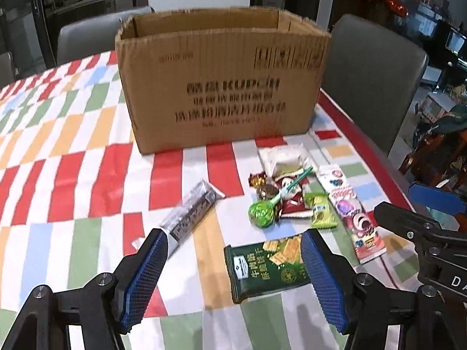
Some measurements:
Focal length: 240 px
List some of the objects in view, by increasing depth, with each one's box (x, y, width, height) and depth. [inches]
green snack packet: [224, 234, 86, 70], 7.5 in
silver snack wrapper: [160, 180, 65, 78], 8.5 in
green lollipop: [248, 167, 65, 62], 8.6 in
cardboard box: [116, 7, 215, 147], 8.8 in
green snack packet: [304, 192, 34, 37], 9.0 in
red candy packet: [276, 175, 36, 43], 9.2 in
brown wrapped candy: [256, 183, 23, 18], 9.5 in
brown wrapped candy: [248, 172, 19, 17], 10.1 in
white snack packet: [259, 144, 57, 36], 10.3 in
gray chair: [57, 6, 96, 59], 23.4 in
gray chair: [322, 14, 106, 140], 23.6 in

